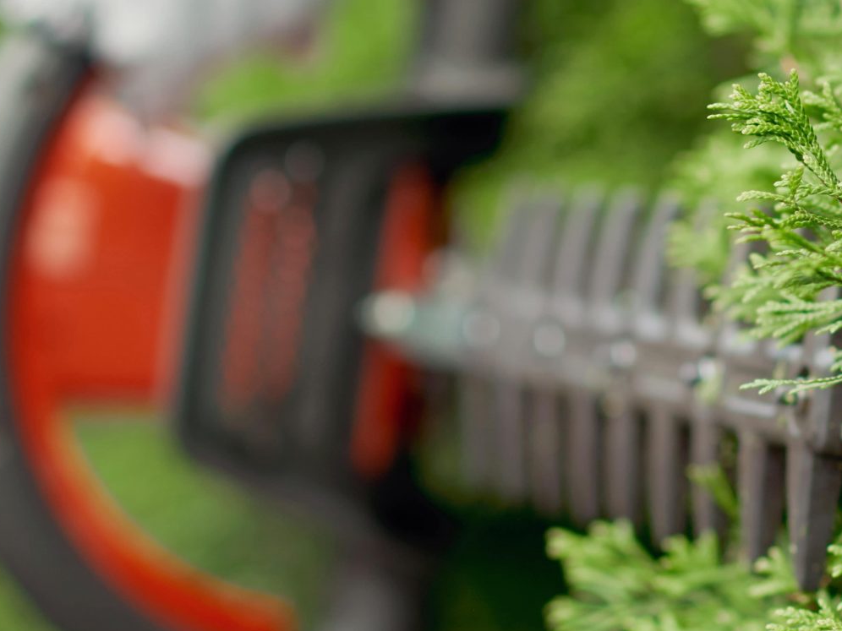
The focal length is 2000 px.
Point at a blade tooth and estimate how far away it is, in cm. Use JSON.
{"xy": [593, 408], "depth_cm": 51.9}
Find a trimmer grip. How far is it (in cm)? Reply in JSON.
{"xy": [41, 449], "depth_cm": 61.8}
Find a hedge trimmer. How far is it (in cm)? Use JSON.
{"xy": [400, 319], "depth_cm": 63.3}
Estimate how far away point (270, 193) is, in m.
0.647
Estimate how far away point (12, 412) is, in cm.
60.5
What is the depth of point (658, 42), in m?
0.641
